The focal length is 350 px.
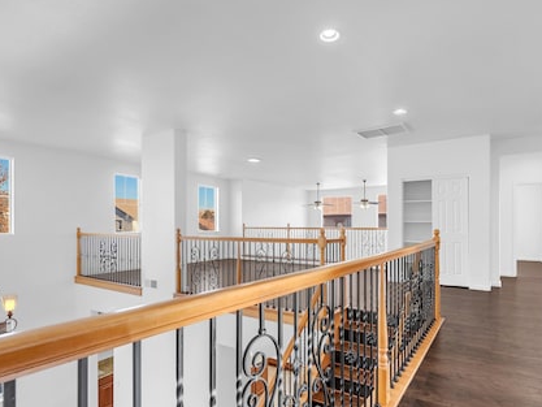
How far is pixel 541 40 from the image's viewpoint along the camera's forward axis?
2.96 m

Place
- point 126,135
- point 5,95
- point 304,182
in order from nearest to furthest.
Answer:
point 5,95 → point 126,135 → point 304,182

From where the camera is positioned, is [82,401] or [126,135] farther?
[126,135]

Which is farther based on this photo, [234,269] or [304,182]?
[304,182]

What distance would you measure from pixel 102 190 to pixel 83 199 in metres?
0.46

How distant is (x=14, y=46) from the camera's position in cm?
317

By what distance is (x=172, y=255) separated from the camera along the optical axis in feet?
18.2

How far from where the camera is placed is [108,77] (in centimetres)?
380

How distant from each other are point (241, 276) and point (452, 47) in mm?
3830

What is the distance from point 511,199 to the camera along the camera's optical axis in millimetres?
7729

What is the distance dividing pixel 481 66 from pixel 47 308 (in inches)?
306

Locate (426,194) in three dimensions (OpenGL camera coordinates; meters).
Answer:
(3.11, 0.16, -6.79)

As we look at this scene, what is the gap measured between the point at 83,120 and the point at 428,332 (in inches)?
209

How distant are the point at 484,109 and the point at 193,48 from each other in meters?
3.82

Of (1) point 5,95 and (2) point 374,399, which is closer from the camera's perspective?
(2) point 374,399

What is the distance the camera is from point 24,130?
5.69 m

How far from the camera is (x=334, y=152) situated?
728 centimetres

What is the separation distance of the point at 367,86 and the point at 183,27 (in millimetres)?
2046

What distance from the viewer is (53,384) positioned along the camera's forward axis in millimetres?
6520

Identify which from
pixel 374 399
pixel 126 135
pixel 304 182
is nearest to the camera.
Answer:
pixel 374 399

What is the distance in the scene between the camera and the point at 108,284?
6.48 m

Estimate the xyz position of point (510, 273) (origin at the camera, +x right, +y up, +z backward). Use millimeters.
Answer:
(5318, -1572, -7391)

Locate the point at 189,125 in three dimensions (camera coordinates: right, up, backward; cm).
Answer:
(-123, 116, -545)
